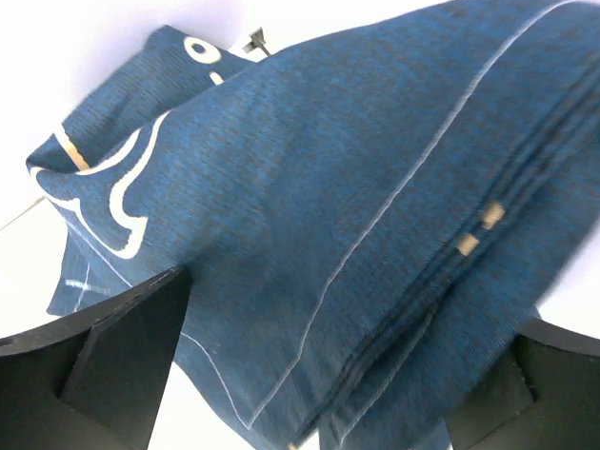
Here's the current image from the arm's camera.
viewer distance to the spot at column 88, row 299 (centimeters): 19.6
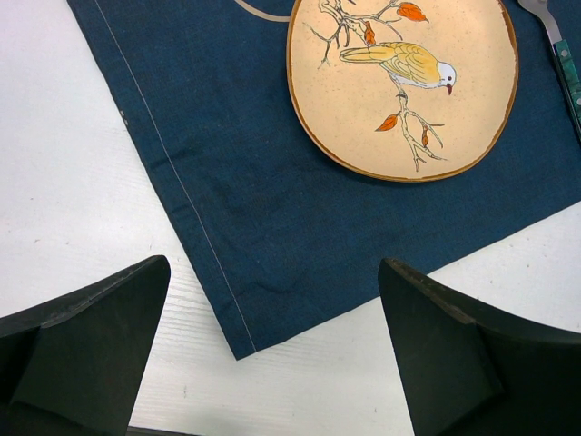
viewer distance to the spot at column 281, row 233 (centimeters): 29.7
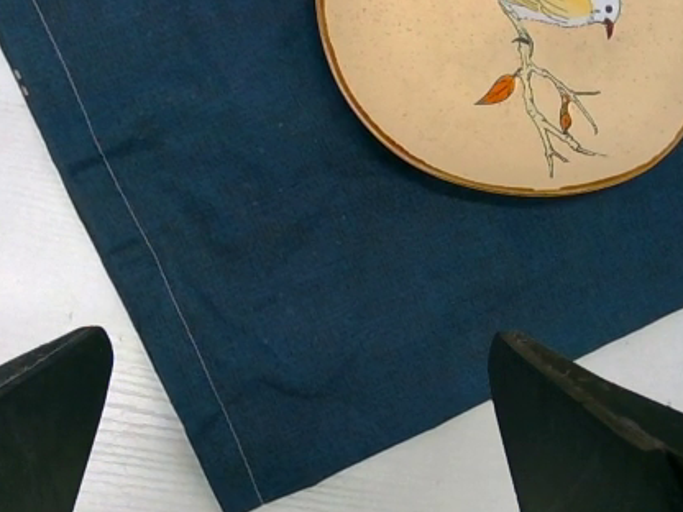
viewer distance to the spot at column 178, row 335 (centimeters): 28.7
